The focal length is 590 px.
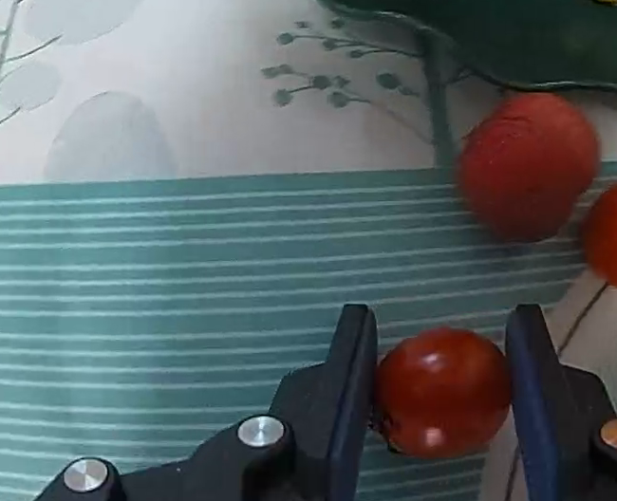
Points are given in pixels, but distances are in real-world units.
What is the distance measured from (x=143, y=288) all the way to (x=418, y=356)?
2.57 inches

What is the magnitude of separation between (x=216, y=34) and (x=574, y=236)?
0.368ft

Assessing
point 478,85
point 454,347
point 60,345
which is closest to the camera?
point 454,347

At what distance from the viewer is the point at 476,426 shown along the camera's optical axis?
109mm

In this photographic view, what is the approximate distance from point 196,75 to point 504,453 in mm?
123

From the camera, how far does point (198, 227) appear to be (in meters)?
0.14

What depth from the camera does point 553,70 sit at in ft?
0.43

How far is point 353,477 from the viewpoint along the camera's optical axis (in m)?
0.09

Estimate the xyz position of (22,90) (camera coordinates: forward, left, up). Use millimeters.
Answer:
(148, 83, 41)

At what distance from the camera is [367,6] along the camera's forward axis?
13.2 cm

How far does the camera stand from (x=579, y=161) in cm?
11.5

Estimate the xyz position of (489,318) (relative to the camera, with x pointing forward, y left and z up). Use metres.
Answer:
(0.134, -0.042, -0.017)

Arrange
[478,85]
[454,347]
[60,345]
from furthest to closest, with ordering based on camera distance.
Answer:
[478,85] > [60,345] > [454,347]

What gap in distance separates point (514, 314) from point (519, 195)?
0.084 ft

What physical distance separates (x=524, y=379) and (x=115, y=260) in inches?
3.74

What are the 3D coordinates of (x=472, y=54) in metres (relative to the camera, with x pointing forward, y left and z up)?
(0.129, -0.038, 0.047)

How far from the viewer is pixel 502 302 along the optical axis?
0.14 metres

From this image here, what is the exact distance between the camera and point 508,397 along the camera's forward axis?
11.0 cm

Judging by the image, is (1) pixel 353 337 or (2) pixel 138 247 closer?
(1) pixel 353 337

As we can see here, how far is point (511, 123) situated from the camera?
4.62 inches

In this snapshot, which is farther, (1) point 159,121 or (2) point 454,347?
(1) point 159,121

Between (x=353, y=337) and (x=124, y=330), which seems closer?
(x=353, y=337)
